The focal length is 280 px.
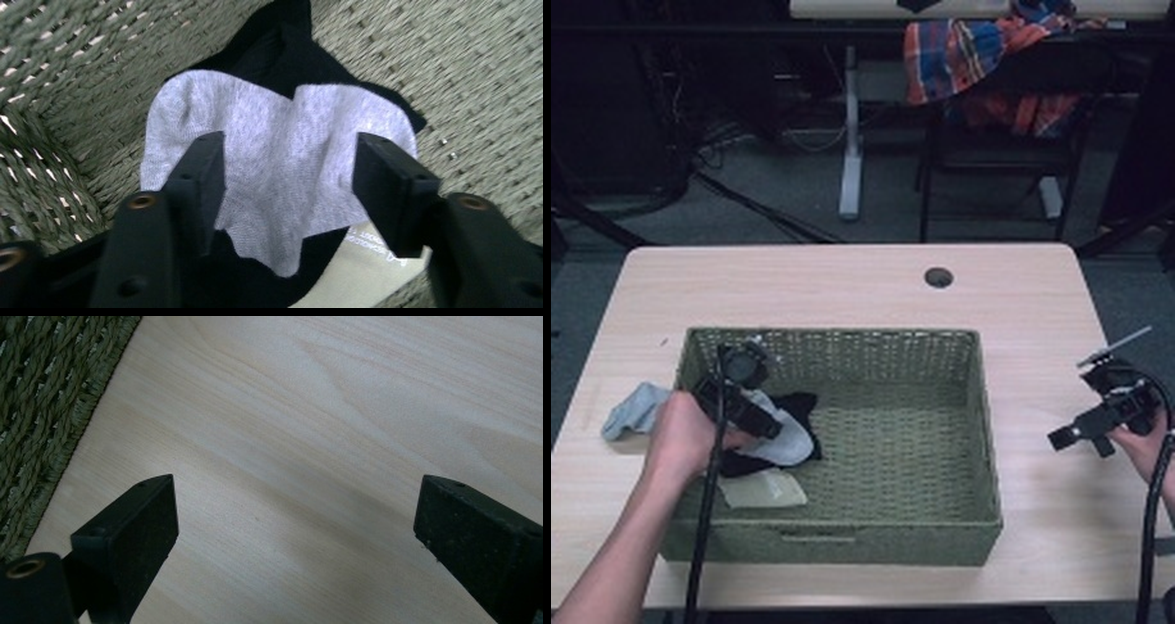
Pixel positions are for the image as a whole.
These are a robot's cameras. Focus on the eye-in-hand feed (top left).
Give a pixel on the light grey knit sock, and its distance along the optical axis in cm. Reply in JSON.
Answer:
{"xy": [282, 159], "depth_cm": 11.7}

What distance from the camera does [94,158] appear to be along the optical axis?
158mm

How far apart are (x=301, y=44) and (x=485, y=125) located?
121 millimetres

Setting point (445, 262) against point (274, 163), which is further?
point (274, 163)

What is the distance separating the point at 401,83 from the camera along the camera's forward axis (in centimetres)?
16.2

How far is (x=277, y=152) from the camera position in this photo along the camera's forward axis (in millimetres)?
119

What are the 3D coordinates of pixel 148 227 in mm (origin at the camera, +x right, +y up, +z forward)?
(-28, -17, 63)

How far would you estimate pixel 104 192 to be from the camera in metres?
0.158

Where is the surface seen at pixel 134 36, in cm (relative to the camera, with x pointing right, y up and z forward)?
(-7.4, 6.3, 14.8)

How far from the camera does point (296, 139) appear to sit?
0.114m

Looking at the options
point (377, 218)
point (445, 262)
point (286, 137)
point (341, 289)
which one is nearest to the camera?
point (445, 262)

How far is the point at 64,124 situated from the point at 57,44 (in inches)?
2.05

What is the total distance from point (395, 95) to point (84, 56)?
0.526ft

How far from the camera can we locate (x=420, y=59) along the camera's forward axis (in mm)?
162

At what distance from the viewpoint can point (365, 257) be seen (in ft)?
0.477

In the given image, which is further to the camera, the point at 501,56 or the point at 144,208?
the point at 501,56

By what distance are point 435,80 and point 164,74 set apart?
158mm

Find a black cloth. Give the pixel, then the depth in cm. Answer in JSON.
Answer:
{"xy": [282, 54], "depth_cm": 12.9}

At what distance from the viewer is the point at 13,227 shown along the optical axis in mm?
101
